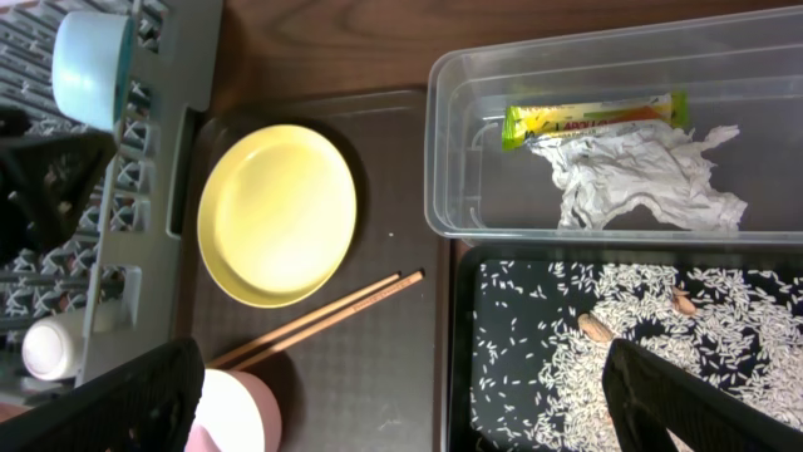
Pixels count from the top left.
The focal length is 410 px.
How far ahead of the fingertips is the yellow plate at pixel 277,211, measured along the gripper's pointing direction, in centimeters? 32.1 centimeters.
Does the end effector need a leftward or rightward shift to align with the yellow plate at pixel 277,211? Left.
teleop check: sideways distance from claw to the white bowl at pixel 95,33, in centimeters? Left 27.0 centimeters.
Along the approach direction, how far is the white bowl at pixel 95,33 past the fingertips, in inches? 12.7 inches.
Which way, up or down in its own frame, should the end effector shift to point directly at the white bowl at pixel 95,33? Up.
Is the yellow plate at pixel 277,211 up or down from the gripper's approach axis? Down.
